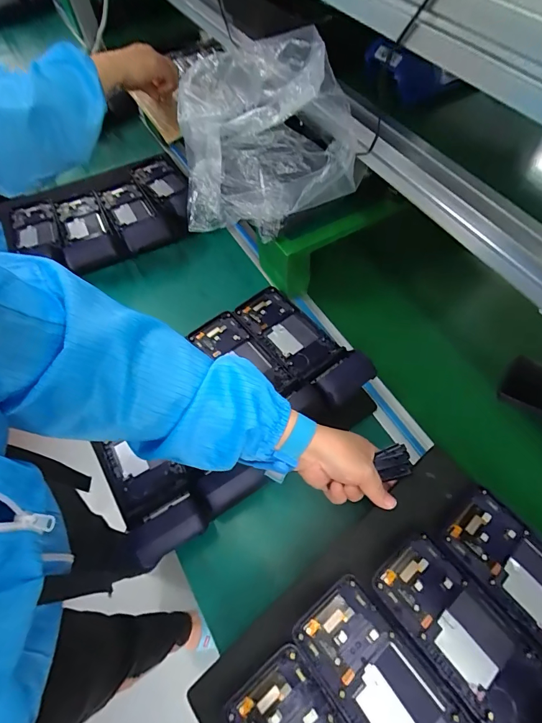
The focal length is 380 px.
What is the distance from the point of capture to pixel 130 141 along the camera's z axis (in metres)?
0.904

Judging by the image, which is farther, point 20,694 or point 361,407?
point 361,407

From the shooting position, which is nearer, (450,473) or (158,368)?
(158,368)

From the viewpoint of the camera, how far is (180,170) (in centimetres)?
78.9

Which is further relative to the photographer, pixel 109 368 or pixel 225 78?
pixel 225 78

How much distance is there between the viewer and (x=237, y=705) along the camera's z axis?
326mm

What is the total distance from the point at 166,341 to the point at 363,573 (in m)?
0.291

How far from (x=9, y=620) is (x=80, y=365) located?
0.165 m

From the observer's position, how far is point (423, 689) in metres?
0.327

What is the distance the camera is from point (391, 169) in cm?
46.2

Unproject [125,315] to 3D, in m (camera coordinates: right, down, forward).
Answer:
(-0.121, -0.038, 0.317)

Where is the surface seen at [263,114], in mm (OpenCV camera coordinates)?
(-9, -280, 433)

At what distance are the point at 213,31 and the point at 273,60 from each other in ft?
1.295

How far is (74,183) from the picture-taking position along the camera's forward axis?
0.776 m

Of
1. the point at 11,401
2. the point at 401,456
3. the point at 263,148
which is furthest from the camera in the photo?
the point at 263,148

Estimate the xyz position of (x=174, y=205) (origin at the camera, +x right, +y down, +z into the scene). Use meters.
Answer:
(-0.175, -0.286, 0.699)

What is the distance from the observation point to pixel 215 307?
658mm

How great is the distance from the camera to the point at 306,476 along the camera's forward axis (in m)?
0.386

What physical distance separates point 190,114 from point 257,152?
95 millimetres

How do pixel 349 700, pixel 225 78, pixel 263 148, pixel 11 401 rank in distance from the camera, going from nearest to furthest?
pixel 11 401 < pixel 349 700 < pixel 225 78 < pixel 263 148

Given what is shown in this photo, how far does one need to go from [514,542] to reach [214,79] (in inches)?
23.87

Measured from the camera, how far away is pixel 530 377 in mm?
704

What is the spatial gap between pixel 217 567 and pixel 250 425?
21.8 centimetres
